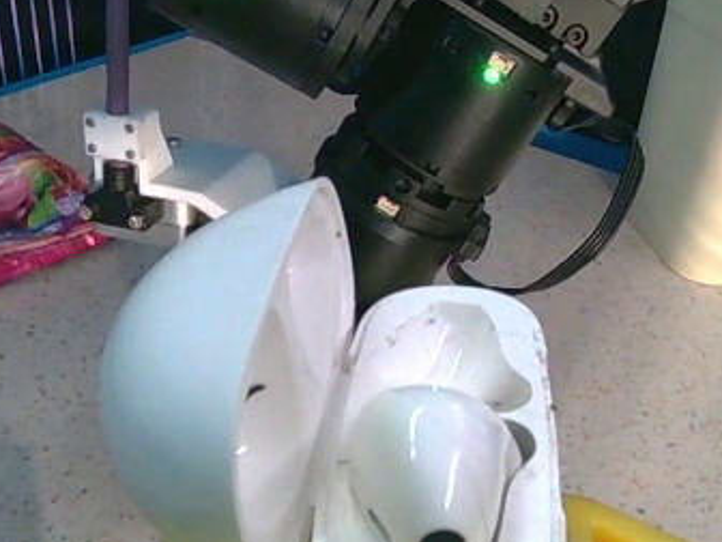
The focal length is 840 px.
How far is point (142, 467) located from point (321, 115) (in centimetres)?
65.6

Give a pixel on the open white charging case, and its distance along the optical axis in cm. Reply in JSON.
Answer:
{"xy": [218, 398], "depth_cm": 5.7}

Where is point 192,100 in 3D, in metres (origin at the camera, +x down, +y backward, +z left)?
(-0.142, -0.705, 0.139)

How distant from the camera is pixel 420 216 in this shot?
0.883ft

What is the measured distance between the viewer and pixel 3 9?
69.2 centimetres

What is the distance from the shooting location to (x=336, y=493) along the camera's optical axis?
67mm

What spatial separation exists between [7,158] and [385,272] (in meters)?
0.32

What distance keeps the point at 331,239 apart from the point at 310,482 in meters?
0.03

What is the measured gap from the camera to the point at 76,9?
0.76 meters

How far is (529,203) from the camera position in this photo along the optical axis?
0.60 m

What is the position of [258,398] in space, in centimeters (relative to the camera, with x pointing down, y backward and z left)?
(1.0, -6.5, 0.8)

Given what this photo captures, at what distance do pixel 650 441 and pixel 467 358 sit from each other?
354 millimetres

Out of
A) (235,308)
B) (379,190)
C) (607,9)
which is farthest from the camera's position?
(379,190)

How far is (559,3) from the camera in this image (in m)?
0.22

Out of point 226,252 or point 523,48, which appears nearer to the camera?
point 226,252

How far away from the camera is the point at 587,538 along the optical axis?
0.241 ft

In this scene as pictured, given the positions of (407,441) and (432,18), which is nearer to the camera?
(407,441)

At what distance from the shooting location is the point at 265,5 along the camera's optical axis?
239mm
